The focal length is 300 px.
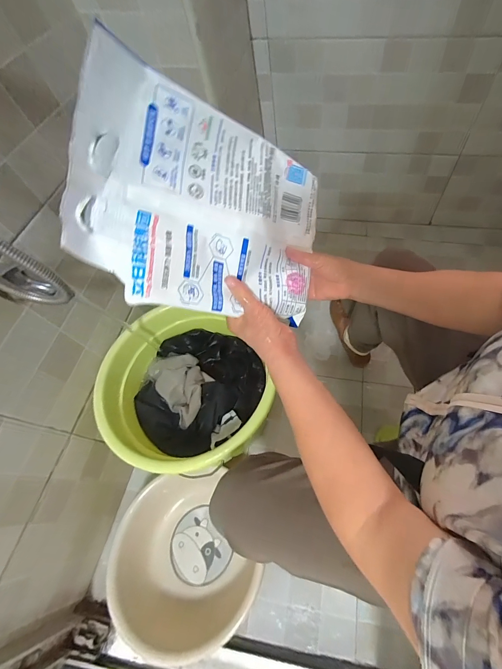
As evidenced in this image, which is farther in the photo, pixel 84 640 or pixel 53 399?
pixel 84 640

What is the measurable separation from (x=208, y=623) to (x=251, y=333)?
634 mm

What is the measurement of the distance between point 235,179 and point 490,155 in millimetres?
1002

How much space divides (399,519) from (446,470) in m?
0.06

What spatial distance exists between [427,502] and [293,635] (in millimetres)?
631

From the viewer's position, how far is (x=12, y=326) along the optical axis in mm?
514

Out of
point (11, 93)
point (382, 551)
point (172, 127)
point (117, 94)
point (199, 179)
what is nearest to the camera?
point (382, 551)

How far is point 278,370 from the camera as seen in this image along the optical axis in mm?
376

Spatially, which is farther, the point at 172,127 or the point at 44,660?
the point at 44,660

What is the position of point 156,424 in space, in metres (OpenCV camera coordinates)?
(-0.193, 0.186, 0.706)

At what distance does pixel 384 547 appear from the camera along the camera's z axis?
10.70 inches

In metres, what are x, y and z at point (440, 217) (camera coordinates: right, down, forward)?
(0.775, -0.477, 1.094)

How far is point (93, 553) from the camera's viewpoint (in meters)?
0.79

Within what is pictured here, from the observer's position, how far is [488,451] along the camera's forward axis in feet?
0.75

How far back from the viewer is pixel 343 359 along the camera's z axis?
95.0cm

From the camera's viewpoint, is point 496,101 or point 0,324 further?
point 496,101

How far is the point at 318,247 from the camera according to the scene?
1.15m

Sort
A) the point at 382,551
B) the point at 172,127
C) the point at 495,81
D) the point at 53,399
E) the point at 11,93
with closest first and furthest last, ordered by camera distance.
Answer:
the point at 382,551
the point at 172,127
the point at 11,93
the point at 53,399
the point at 495,81

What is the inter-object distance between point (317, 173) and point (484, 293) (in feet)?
2.78

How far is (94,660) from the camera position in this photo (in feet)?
2.30

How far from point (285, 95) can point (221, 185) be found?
2.303 ft

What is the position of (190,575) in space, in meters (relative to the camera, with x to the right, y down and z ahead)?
(-0.125, 0.542, 0.770)

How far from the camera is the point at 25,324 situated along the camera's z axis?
534mm
